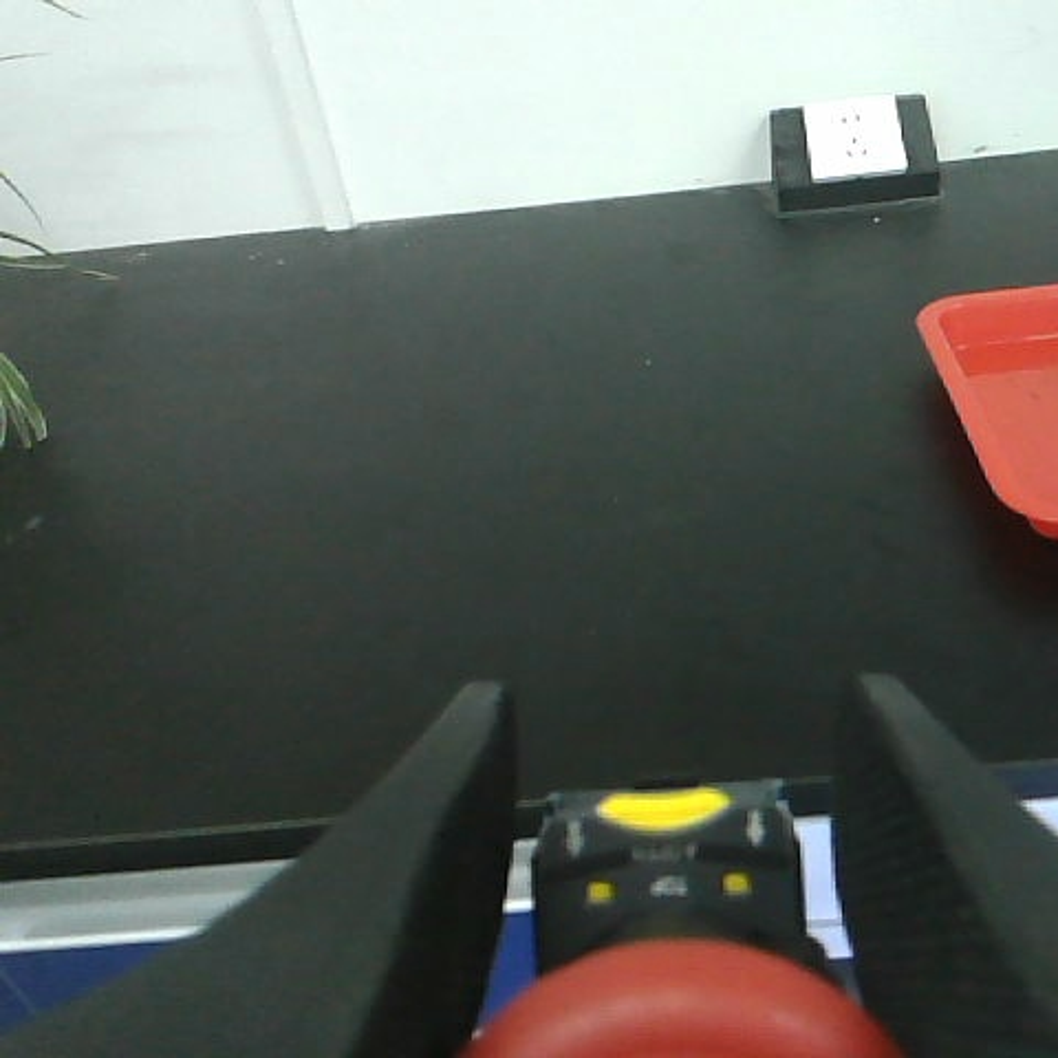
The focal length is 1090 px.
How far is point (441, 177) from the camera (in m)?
1.074
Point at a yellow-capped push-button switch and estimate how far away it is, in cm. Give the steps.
Location: (640, 810)
Endpoints: (600, 814), (726, 807)
Size in pixels = √((726 − 600)² + (814 − 807)²) = 126 px
Actual size ≈ 1.3 cm
Depth = focal length × actual size / size in pixels = 1090 × 1.3 / 126 = 11.2 cm
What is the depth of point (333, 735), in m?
0.515
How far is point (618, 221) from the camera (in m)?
1.031
